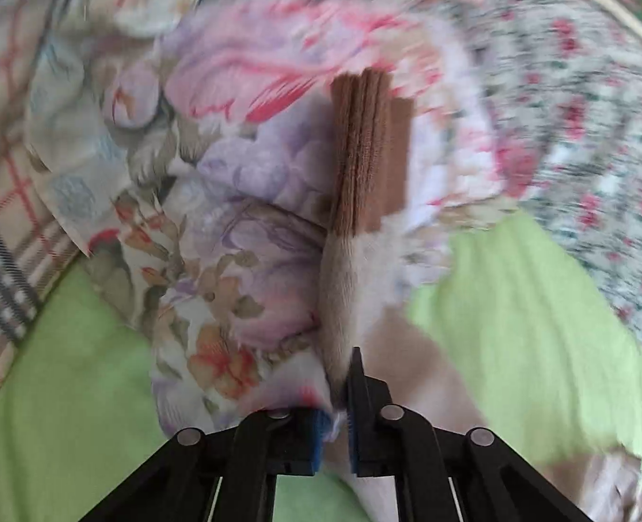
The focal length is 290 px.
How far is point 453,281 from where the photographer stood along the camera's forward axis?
10.00 inches

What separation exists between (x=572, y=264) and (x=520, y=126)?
21.3 centimetres

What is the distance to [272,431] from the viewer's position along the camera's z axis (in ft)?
0.224

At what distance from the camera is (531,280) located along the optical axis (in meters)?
0.275

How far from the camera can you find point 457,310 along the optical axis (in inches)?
9.40

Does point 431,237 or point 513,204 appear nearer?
point 431,237

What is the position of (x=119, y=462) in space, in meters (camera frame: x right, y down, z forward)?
(-0.108, 0.101, 0.097)

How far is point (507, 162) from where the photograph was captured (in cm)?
30.4

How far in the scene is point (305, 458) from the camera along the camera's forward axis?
63mm

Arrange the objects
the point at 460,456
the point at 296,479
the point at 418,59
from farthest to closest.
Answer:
1. the point at 418,59
2. the point at 296,479
3. the point at 460,456

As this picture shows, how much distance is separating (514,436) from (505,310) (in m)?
0.127

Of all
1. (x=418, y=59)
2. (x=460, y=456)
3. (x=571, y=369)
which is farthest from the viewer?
(x=571, y=369)

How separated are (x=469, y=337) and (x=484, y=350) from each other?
20 millimetres

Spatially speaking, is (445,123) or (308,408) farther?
(445,123)

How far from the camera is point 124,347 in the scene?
0.137 meters

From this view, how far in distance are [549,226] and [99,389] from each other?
1.615 ft

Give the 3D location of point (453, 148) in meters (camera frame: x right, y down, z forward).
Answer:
(0.116, -0.102, 0.228)

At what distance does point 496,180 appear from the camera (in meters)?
0.290

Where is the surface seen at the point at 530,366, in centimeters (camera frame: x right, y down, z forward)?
(20.5, 10.1, 22.0)

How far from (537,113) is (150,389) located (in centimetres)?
44.9

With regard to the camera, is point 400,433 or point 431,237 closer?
point 400,433

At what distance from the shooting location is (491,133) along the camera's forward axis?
0.273m

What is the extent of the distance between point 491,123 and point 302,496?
1.258ft
